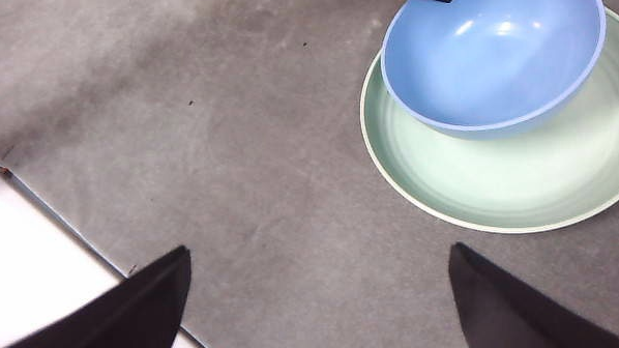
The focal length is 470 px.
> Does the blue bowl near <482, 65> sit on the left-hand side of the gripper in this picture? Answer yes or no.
No
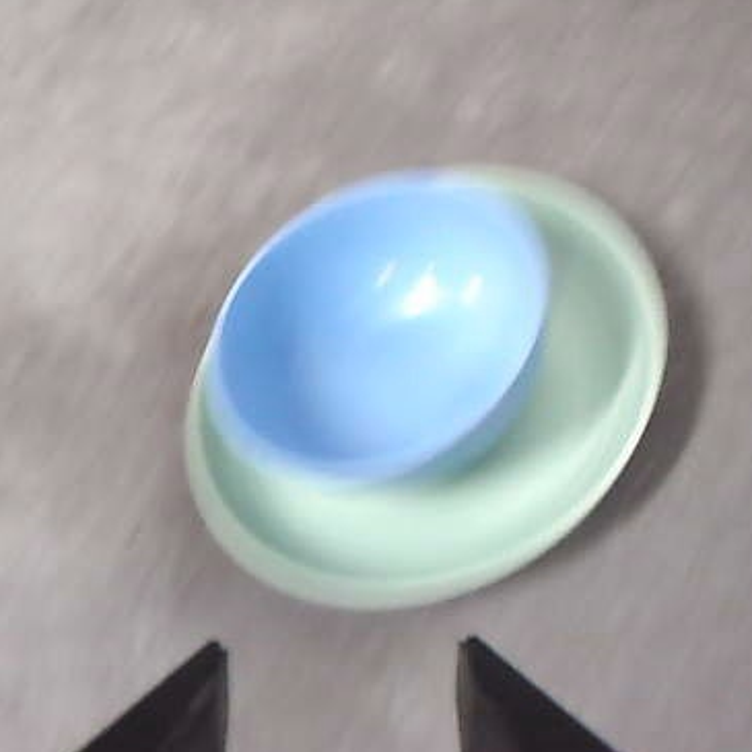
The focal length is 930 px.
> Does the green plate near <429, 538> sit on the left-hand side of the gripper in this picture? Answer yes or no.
No
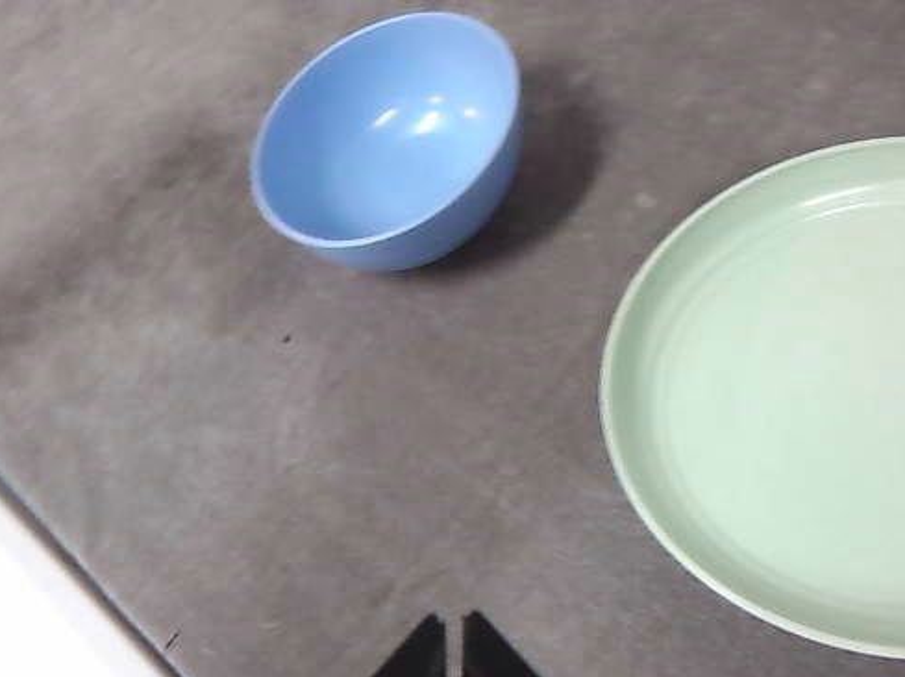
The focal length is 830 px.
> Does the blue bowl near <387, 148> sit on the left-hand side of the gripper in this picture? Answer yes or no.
Yes
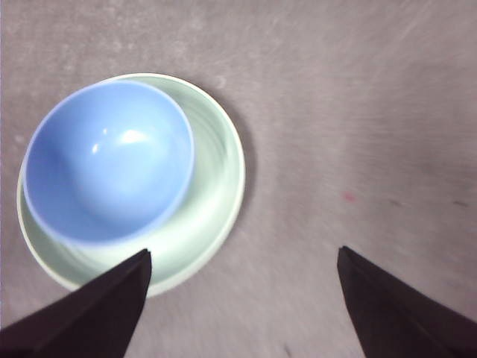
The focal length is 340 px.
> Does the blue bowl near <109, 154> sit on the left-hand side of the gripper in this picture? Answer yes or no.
Yes
